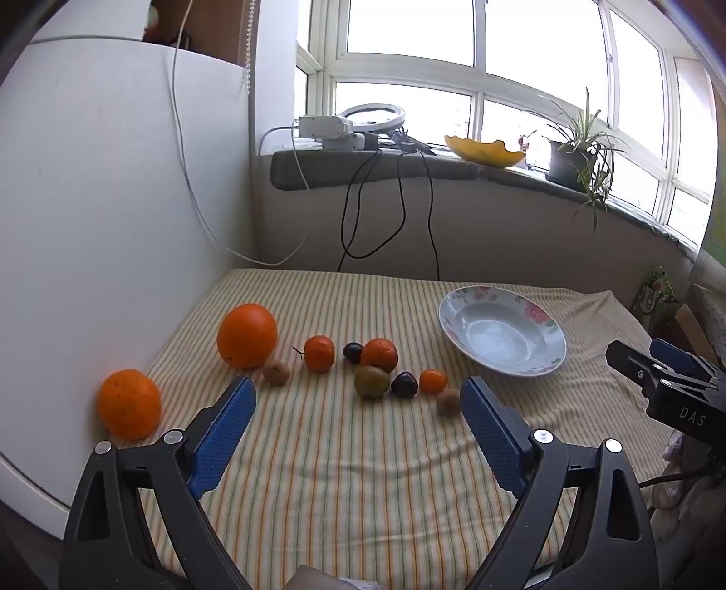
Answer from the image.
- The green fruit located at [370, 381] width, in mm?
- 33 millimeters wide.
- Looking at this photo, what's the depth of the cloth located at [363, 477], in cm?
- Its depth is about 18.8 centimeters.
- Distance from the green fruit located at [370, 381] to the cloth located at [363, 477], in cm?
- 8.9 centimeters or so.
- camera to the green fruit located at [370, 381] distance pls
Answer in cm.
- Approximately 24.9 centimeters.
